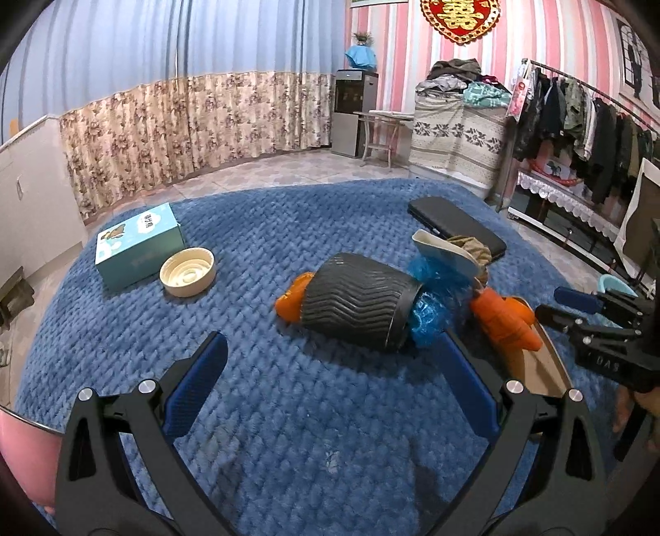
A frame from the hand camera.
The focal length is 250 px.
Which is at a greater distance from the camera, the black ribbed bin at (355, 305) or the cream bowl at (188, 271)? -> the cream bowl
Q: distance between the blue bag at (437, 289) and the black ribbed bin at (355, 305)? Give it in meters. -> 0.062 m
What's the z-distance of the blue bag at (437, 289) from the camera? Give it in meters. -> 0.172 m
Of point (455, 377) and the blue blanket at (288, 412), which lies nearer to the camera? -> point (455, 377)
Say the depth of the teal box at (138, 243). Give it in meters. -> 0.210 m
